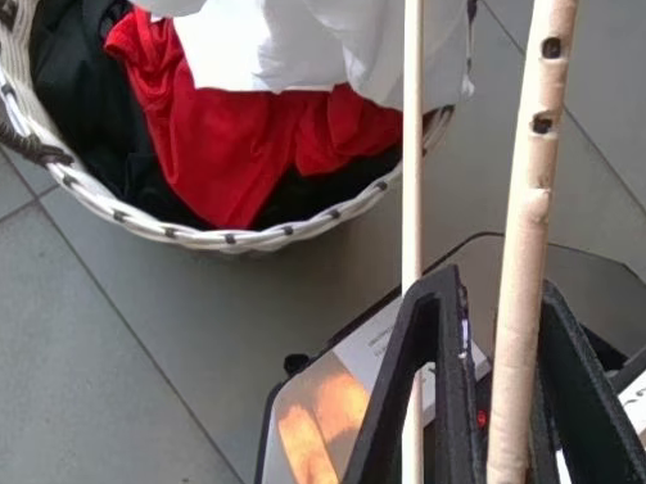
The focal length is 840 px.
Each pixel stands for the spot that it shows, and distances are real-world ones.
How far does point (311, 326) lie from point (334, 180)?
0.965 feet

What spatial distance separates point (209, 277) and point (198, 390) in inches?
5.13

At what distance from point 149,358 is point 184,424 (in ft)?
0.268

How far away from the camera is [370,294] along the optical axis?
3.234ft

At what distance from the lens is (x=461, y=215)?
1.040 m

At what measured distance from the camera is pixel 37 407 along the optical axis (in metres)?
0.901

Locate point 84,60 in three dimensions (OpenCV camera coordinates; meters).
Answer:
(-0.188, -0.142, 0.706)

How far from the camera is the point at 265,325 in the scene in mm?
958

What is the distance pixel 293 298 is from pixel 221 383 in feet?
0.417

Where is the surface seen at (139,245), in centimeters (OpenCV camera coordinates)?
(-20.5, 0.7, 97.2)

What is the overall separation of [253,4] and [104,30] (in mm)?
153

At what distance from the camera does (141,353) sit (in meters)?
0.932

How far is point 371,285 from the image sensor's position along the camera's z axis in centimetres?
99.1

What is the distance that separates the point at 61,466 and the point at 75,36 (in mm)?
440

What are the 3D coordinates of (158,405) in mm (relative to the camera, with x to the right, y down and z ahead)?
(-177, 179, 915)

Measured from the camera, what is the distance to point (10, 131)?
0.616m

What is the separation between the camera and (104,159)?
0.716 meters

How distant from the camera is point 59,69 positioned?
0.712 metres
